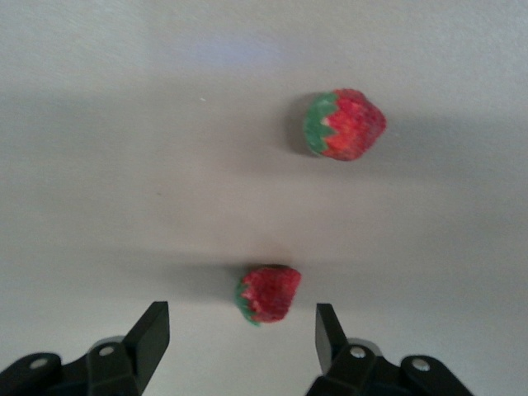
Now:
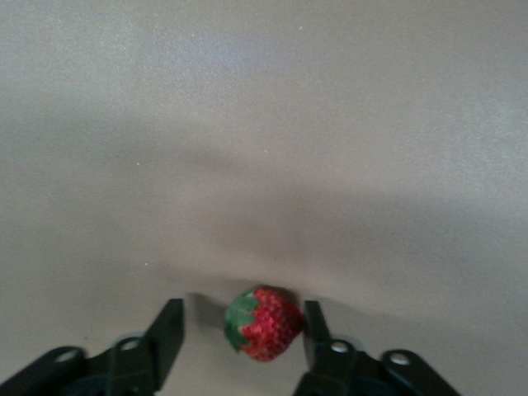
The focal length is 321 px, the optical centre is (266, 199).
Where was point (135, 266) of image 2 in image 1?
[190, 105]
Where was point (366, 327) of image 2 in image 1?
[437, 121]
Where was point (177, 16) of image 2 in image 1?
out of view
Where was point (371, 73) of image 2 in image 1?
out of view
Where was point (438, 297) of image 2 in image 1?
[513, 69]
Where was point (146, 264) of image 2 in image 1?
[201, 100]
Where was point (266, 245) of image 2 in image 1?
[323, 48]
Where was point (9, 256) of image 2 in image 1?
[60, 124]
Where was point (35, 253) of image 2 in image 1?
[85, 115]
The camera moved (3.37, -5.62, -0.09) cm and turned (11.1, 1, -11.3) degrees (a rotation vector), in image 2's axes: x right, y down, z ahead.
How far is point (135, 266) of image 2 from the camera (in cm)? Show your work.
Match in image 1: (190, 105)
Lens distortion: small
Corrected for the turn = (190, 105) rotated by (-11.1, -1, 11.3) degrees = (200, 156)
Parallax in y = 156 − 266 = -110 px
Pixels from centre = 156 − 199 = -43 px
Depth = (focal length × move down − pixels from centre × move ahead) / parallax = (321 × (-5.62) − (-43) × (-0.09)) / (-110) = (-1804.02 − 3.87) / (-110) = -1807.89 / (-110) = 16.4 cm
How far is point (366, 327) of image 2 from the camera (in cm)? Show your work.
Match in image 1: (437, 121)
Lens distortion: small
Corrected for the turn = (437, 121) rotated by (-11.1, -1, 11.3) degrees = (433, 218)
Parallax in y = 218 − 327 = -109 px
Pixels from centre = 218 − 199 = 19 px
Depth = (focal length × move down − pixels from centre × move ahead) / parallax = (321 × (-5.62) − 19 × (-0.09)) / (-109) = (-1804.02 − (-1.71)) / (-109) = -1802.31 / (-109) = 16.5 cm
